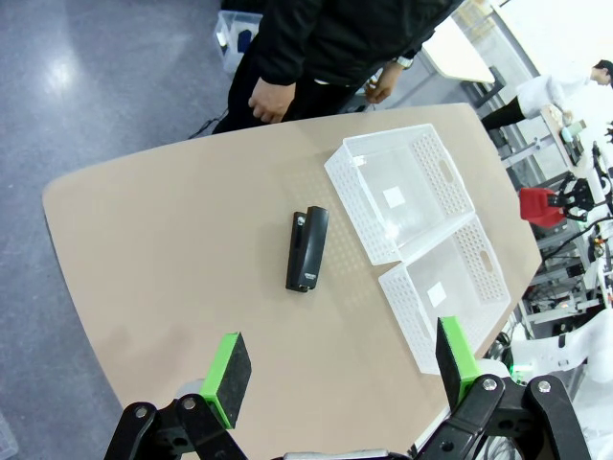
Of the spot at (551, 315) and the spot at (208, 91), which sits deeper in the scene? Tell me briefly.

The spot at (551, 315) is further.

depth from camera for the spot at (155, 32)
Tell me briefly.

Maybe 1.51 metres.

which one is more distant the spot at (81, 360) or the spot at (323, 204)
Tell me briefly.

The spot at (81, 360), it's more distant.

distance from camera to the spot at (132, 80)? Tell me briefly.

Its depth is about 1.38 metres.

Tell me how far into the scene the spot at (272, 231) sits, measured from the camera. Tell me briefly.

The camera is 0.49 metres from the spot at (272, 231).

